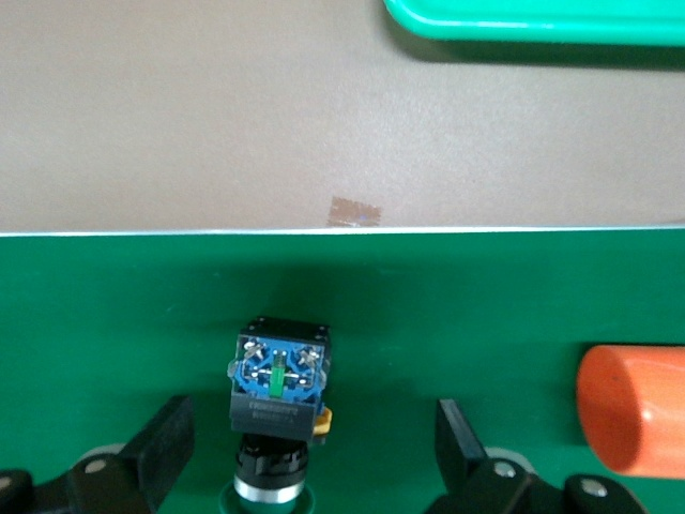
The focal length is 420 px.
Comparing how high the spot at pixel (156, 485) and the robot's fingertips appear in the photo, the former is lower.
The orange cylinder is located 117 mm from the end effector's fingertips.
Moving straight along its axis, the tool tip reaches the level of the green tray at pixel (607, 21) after 55 mm.
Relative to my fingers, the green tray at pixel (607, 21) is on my right.
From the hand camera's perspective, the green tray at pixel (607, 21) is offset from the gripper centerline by 170 mm up.
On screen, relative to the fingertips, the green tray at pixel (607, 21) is higher.
